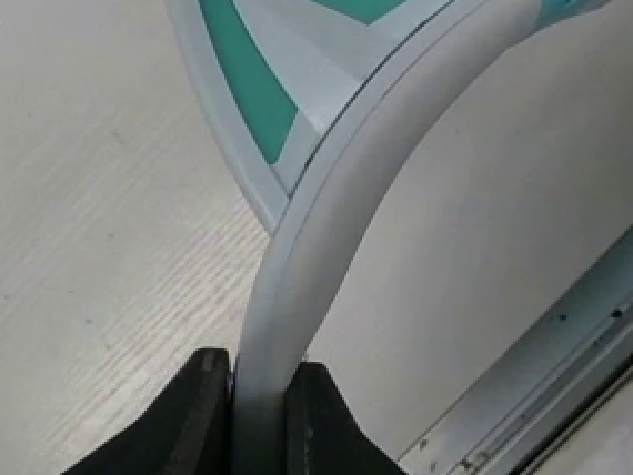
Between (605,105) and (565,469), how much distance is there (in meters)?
0.15

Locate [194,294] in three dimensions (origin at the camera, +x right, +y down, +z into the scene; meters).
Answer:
(-0.054, 0.025, 0.381)

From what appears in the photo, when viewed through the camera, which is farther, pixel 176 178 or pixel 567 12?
pixel 176 178

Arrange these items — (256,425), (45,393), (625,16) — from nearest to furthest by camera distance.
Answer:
(256,425), (625,16), (45,393)

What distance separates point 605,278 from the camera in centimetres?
36.6

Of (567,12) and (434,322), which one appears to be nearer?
(567,12)

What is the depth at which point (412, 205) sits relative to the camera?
0.37 metres

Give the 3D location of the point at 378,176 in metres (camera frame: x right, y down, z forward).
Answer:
(0.009, -0.009, 0.132)

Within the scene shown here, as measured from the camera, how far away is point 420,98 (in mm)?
132

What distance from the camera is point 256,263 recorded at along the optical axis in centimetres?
37.8

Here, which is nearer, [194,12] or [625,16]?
[194,12]

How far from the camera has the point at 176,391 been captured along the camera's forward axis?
0.406 feet

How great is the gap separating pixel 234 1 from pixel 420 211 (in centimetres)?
24.3

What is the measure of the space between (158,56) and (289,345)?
275mm

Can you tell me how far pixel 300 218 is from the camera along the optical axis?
129 mm

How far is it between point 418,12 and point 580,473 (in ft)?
0.92

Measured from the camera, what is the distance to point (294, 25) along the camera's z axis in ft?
0.45

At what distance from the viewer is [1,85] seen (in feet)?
1.26

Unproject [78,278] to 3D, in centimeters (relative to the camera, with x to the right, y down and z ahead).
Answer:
(-10.6, 1.8, 38.5)

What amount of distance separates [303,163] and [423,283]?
0.808ft

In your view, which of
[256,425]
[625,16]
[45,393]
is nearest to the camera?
[256,425]

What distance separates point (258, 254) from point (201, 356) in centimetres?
23.4

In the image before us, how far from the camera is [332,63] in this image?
135mm
